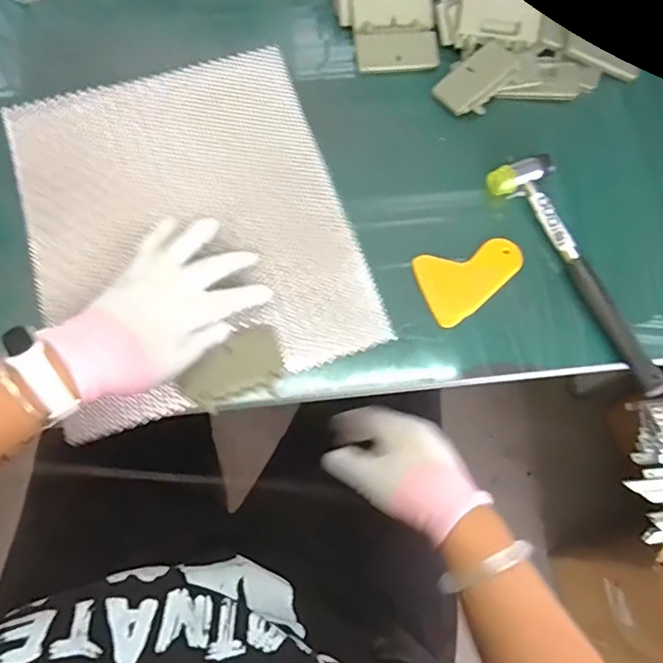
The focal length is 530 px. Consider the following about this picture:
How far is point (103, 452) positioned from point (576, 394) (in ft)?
3.185

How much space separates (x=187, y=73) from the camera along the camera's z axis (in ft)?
1.724

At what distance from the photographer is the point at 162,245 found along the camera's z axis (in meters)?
0.438

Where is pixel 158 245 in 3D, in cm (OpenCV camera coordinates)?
(-14.2, -7.1, 43.8)

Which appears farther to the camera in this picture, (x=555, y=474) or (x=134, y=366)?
(x=555, y=474)

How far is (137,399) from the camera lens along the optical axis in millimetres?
420

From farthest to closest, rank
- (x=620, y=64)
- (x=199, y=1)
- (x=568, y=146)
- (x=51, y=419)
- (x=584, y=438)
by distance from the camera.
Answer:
(x=584, y=438) > (x=568, y=146) > (x=199, y=1) > (x=620, y=64) > (x=51, y=419)

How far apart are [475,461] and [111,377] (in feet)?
3.145

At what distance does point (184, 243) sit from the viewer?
44.0cm

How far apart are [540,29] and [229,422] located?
85.4cm

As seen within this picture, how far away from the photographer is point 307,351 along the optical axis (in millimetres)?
457

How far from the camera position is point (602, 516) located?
1.090 meters

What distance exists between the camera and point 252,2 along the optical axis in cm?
70.9

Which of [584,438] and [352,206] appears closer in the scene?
[352,206]

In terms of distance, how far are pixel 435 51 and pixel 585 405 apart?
2.876ft

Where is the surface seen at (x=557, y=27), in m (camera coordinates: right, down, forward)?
(0.236, -0.316, 0.552)

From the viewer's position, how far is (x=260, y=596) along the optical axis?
36.5 cm

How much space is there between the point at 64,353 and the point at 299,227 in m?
0.234

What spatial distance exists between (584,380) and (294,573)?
0.852 meters

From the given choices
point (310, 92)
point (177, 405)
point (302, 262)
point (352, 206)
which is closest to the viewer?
point (177, 405)

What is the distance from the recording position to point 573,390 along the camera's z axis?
1177mm

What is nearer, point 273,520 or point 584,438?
point 273,520

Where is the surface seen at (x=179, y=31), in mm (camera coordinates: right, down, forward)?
(-203, -401, 711)
